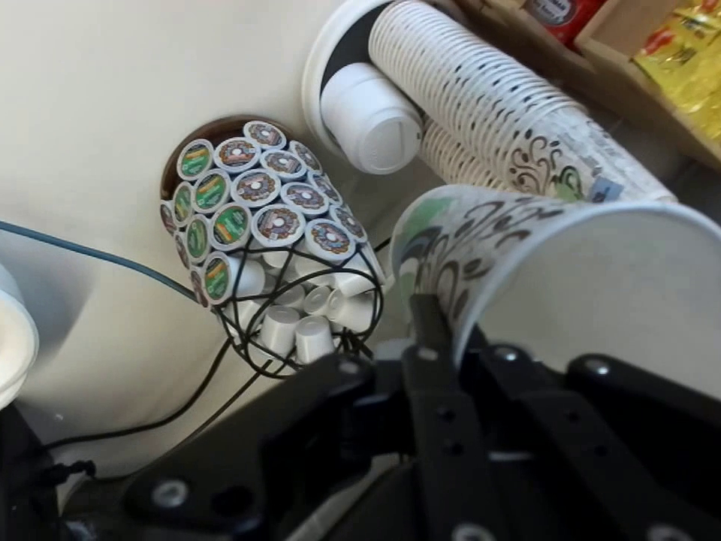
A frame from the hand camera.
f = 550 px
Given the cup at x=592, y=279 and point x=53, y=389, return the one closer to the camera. the cup at x=592, y=279
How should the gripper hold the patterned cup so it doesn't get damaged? Gently, without squeezing the sides.
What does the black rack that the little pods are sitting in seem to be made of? It seems to be made of thin black metal wire.
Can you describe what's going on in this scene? A black gripper is holding a patterned paper cup over a pale surface that looks like a coffee station. Nearby are a wire holder full of single-serve coffee pods and stacks of disposable cups. Some red and yellow packaging sits in wooden compartments in the corner.
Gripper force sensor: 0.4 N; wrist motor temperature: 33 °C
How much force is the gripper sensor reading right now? The gripper force sensor is reading 0.4 N.
